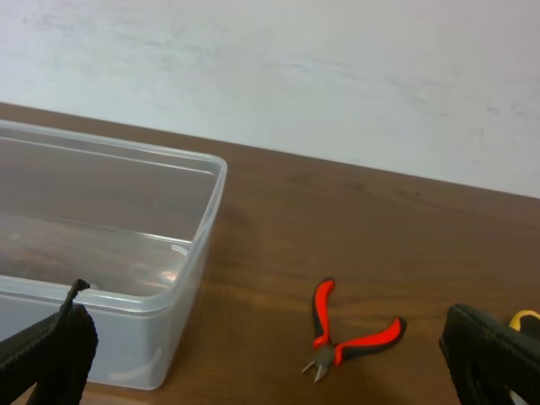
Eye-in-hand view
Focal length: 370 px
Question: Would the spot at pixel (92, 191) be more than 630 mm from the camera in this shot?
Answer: no

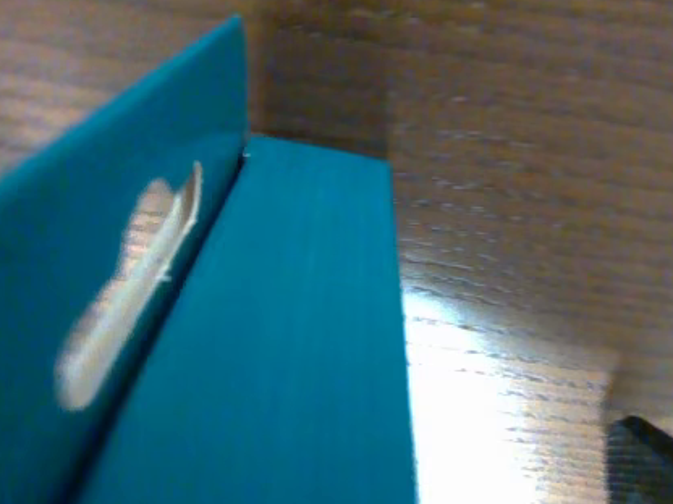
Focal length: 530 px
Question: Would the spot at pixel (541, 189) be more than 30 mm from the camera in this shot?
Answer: yes

